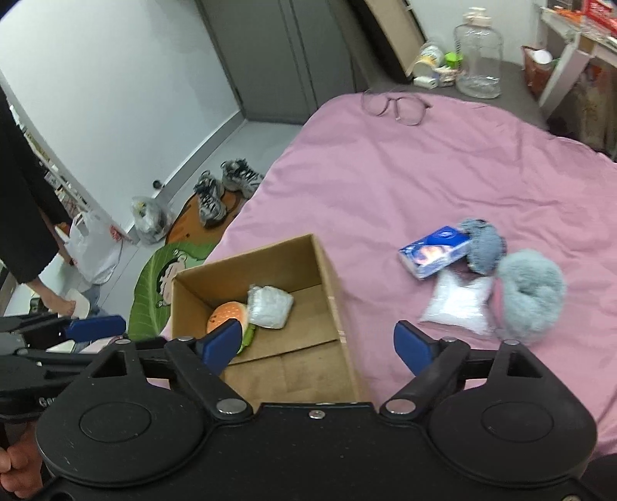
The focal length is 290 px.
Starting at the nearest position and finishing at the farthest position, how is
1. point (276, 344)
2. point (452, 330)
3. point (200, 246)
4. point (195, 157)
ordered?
point (452, 330)
point (276, 344)
point (200, 246)
point (195, 157)

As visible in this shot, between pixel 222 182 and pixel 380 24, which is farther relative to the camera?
pixel 222 182

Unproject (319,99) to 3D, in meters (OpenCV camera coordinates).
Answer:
(0.011, -0.717, 1.201)

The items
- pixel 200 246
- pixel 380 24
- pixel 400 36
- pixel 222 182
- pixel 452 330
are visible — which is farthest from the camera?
pixel 222 182

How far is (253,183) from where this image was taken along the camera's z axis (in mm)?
1067

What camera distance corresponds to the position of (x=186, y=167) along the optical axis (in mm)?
1282

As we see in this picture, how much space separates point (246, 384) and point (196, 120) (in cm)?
137.0

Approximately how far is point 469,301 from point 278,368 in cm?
21.4

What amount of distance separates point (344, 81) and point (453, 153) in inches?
34.82

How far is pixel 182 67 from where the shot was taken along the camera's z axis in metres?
1.040

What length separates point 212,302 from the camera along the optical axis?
0.317m

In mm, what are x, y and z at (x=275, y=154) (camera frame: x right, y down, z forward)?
(-194, -462, 1272)

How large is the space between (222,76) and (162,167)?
1.946 ft

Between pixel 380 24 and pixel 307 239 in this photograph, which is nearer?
pixel 307 239

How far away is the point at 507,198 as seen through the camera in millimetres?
338

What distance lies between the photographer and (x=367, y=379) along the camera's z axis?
10.56 inches

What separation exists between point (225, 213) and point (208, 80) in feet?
2.513

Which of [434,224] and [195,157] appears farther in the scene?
[195,157]

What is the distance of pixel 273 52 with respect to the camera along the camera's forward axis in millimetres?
1065

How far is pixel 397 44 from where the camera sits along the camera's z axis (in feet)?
1.865

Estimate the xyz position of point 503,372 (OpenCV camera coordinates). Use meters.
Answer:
(0.052, 0.034, 0.064)

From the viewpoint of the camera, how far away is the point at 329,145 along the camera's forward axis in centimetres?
45.8

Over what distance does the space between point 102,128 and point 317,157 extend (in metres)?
1.013
